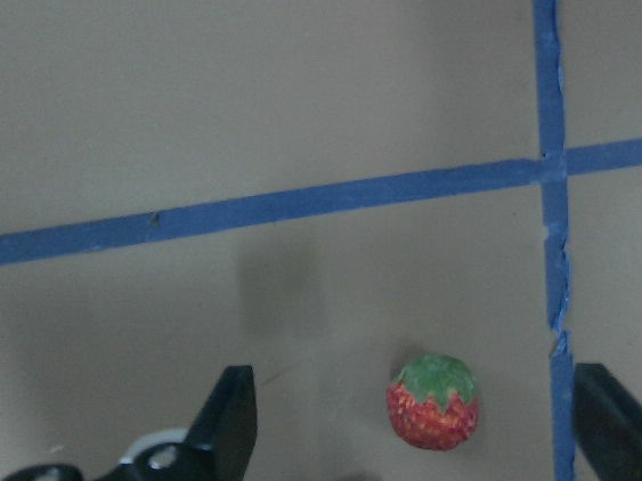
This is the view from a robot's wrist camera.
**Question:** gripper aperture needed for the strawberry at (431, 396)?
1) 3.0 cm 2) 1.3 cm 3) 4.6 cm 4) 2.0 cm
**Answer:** 1

